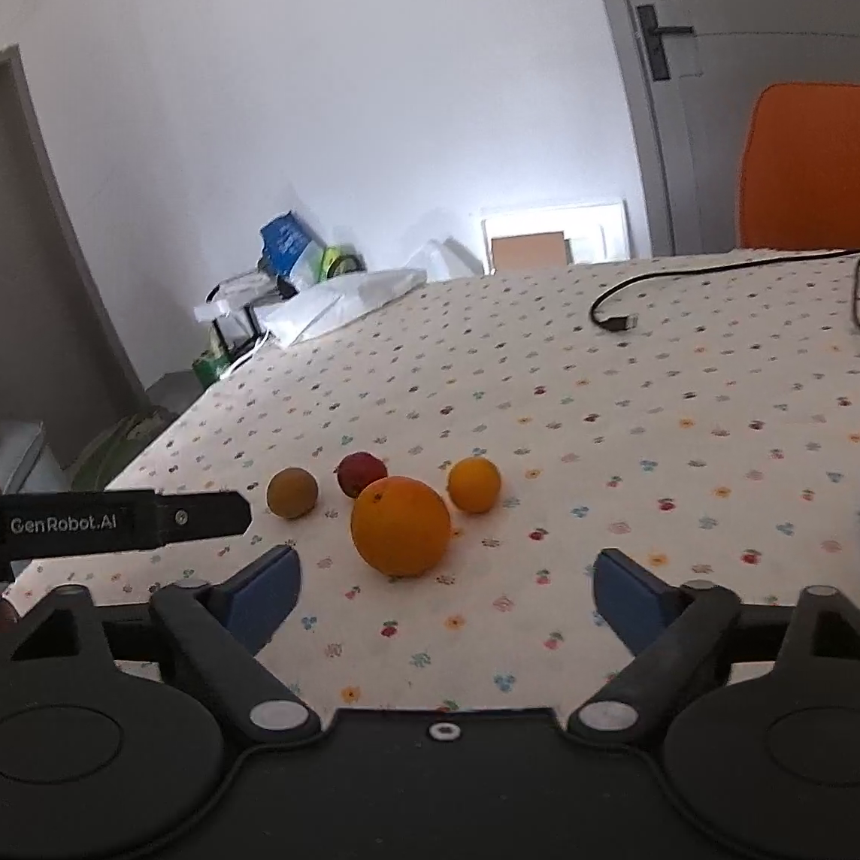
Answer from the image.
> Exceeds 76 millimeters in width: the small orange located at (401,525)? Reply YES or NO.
NO.
